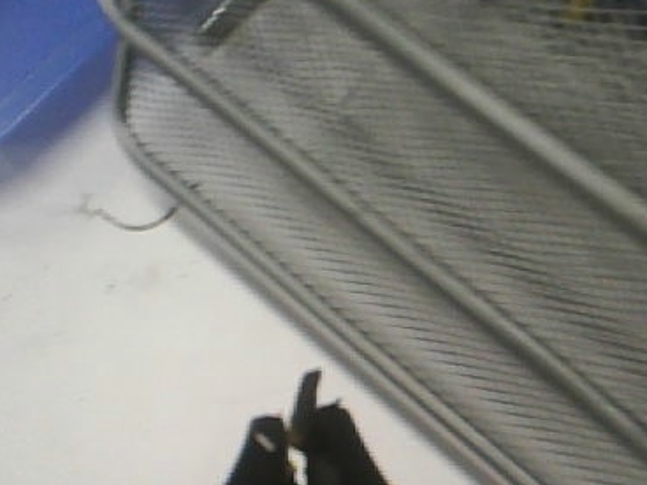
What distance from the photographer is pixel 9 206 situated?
338 millimetres

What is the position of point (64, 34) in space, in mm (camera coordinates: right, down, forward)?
(-109, -88, 362)

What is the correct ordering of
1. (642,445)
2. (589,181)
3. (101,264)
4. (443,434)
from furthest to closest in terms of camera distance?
(101,264), (443,434), (642,445), (589,181)

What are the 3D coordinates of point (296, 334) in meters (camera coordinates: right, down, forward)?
(-0.010, 0.034, 0.316)

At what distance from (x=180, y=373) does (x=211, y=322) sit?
2.2 centimetres

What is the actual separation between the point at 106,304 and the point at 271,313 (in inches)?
2.46

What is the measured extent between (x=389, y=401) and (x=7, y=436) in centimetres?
13.7

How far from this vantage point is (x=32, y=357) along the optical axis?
31.6cm

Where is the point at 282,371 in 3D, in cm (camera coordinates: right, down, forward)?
(-1.5, 4.7, 31.2)

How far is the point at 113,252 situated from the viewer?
1.082ft

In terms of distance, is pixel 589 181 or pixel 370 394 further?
pixel 370 394

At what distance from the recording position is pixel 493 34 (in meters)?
0.221

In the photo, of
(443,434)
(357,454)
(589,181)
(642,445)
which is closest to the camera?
(357,454)

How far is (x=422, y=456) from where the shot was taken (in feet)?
0.989

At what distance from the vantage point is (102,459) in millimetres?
303

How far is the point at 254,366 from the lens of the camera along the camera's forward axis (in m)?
0.313

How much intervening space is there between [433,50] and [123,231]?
0.619ft

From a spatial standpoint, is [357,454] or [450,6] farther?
[450,6]

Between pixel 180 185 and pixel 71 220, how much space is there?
0.054 metres

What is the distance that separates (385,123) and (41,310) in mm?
150

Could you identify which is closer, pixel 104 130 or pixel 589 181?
pixel 589 181

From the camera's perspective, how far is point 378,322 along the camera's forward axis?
1.040 ft

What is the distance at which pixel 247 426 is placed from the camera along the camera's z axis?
30.6cm
